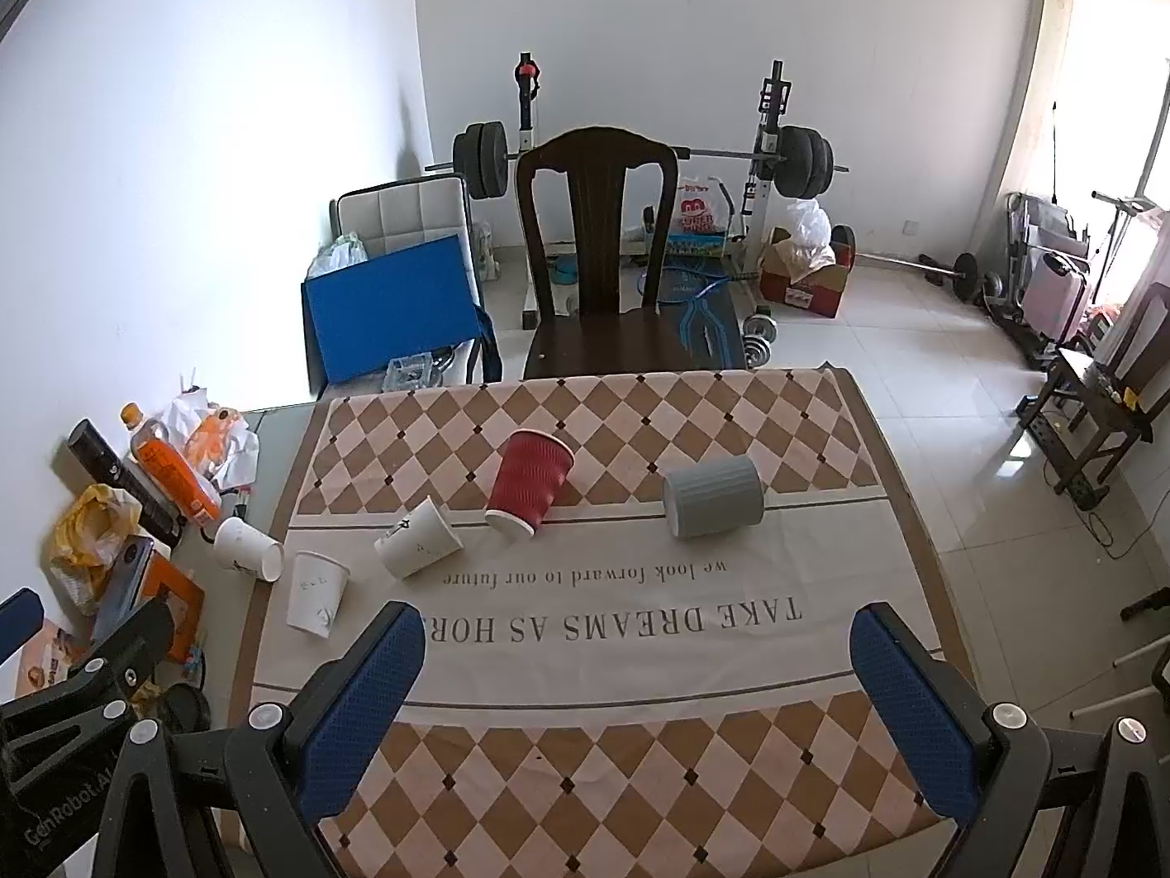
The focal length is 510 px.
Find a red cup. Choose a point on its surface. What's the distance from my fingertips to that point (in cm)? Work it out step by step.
Where the fingertips would meet: pixel (640, 601), depth: about 12.9 cm
Red cup: pixel (533, 470), depth: about 58.2 cm
Ahead = object depth - fingertip depth = 58.2 - 12.9 = 45.3 cm
Right of the fingertips: about -12.0 cm
Down from the fingertips: about -2.5 cm
Distance = sqrt(ahead^2 + right^2 + down^2) = sqrt(45.3^2 + (-12.0)^2 + (-2.5)^2) = 46.9 cm
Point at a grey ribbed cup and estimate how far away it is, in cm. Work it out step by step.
Location: (712, 497)
Opposite edges: (665, 507), (761, 486)
Size in the image = sqrt((761 - 665)^2 + (507 - 486)^2) = 98 px
Real size: about 11.0 cm
Depth = focal length * real size / size in the image = 510 * 11.0 / 98 = 57.2 cm
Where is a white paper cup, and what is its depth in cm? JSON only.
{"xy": [423, 538], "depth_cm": 53.2}
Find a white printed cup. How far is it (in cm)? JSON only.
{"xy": [244, 549], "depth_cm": 50.3}
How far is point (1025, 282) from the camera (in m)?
2.170
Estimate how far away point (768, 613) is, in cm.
55.0
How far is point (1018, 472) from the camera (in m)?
1.628
